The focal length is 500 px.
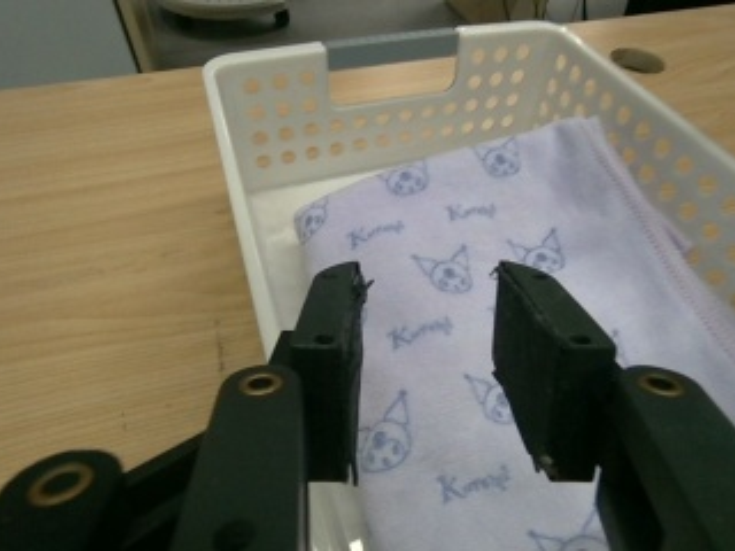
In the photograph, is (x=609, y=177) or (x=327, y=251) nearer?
(x=327, y=251)

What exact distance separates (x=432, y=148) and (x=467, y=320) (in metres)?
0.155

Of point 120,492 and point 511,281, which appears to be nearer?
point 120,492

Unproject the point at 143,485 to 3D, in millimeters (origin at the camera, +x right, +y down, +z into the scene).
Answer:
(-28, 26, 63)

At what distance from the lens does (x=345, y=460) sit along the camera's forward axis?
0.081 meters

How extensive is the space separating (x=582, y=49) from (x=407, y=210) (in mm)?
142

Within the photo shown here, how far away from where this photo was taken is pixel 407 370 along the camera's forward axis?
0.195 metres

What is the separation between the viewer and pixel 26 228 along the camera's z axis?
28.8 centimetres

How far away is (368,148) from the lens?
313 mm

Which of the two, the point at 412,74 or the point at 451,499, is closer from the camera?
the point at 451,499

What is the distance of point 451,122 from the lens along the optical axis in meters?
0.320

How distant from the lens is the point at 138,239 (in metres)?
0.284

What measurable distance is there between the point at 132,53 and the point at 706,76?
1.232 m

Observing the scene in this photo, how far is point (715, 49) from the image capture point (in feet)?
1.531

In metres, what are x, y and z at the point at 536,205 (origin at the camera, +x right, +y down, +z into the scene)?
(0.087, -0.036, 0.256)

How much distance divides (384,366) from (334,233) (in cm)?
7.6

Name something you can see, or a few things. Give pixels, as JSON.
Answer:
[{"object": "cloth", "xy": [488, 311]}]

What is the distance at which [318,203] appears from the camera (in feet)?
0.828
